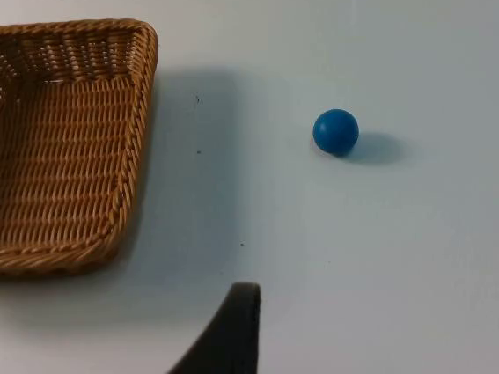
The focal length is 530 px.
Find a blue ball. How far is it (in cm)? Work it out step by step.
Pixel: (335, 128)
Edge pixels: (323, 150), (348, 112)
Apparent span = √((348 - 323)² + (150 - 112)²) = 45 px
Physical span ≈ 4.4 cm
Depth = focal length × physical span / apparent span = 530 × 4.4 / 45 = 51.8 cm
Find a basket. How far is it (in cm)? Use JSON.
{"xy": [77, 78], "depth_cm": 59.6}
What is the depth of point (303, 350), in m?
0.41
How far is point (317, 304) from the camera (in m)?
0.43
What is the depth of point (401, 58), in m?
0.64
